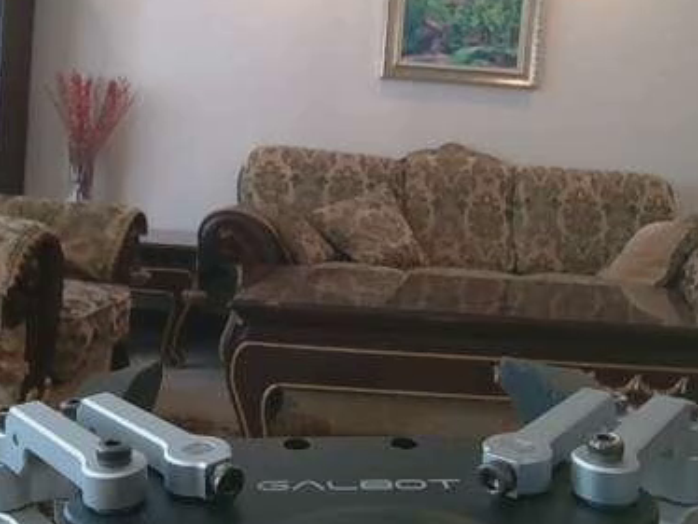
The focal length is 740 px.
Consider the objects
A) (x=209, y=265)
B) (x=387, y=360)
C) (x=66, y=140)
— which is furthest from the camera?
(x=66, y=140)

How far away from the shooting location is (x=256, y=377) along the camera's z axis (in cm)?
172.7

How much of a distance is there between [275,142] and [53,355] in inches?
89.95

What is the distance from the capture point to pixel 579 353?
1779 millimetres

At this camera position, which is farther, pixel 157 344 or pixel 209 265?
pixel 157 344

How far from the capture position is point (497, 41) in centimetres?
377.4

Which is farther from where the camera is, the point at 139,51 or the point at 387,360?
the point at 139,51

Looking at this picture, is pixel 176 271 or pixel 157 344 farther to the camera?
pixel 157 344

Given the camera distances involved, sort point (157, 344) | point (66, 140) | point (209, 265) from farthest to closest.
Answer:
1. point (66, 140)
2. point (157, 344)
3. point (209, 265)

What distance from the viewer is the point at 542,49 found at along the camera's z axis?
3807mm

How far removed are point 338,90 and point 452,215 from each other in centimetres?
88.0

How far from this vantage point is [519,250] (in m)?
3.538

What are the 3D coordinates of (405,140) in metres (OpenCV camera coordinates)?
(0.289, -0.629, 3.798)

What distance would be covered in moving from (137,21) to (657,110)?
2.732m

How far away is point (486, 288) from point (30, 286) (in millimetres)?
1308

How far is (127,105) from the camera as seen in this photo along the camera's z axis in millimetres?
3650

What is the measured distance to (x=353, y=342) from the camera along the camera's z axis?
1.737 m

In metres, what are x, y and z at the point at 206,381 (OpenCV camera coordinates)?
(-0.553, 0.457, 2.850)

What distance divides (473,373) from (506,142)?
231.8cm

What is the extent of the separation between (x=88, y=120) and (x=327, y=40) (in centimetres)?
126.9

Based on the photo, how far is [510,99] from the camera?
3821 mm

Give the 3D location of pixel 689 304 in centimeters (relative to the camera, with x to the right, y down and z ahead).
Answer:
(98.7, 12.1, 222.8)

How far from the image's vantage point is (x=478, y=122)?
3.819 m
